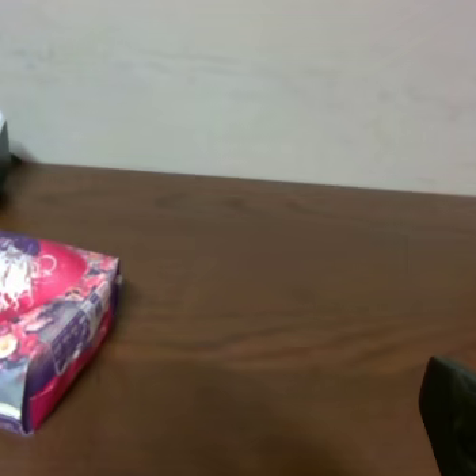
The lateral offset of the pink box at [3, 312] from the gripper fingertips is twelve centimetres to the left.
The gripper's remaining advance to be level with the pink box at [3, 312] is sixteen centimetres.
